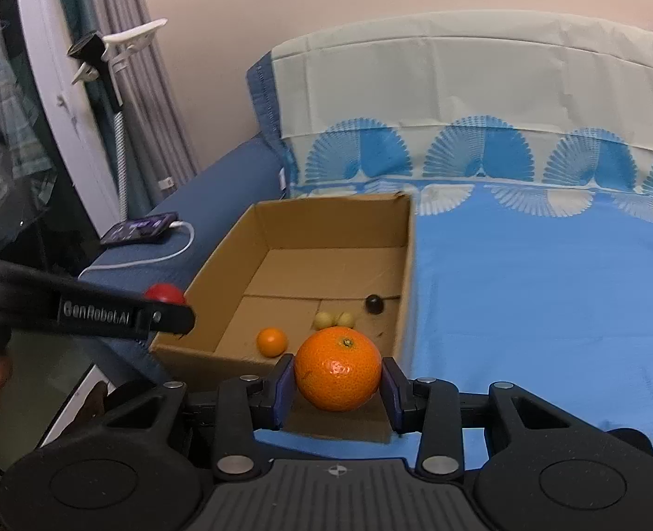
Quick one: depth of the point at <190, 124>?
115.6 cm

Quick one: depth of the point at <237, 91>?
103.3 cm

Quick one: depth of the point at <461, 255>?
58.3 cm

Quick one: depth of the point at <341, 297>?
52.4 cm

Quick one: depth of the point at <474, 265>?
55.4 cm

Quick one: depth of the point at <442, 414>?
7.4 cm

